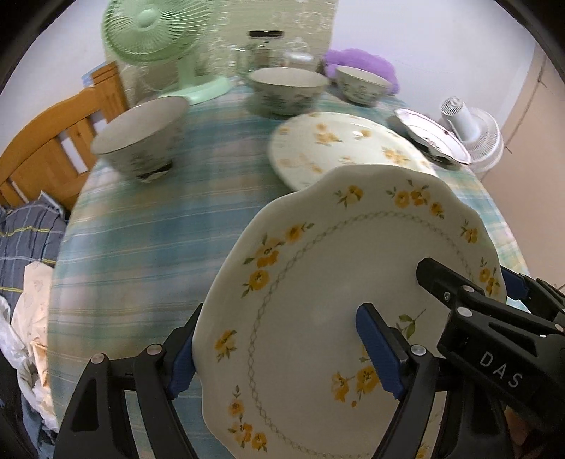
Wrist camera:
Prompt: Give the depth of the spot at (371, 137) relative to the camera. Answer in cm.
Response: 26.1 centimetres

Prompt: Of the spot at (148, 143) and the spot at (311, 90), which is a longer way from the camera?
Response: The spot at (311, 90)

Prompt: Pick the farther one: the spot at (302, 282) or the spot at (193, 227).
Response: The spot at (193, 227)

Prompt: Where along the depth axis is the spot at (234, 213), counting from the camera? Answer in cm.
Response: 20.0 centimetres

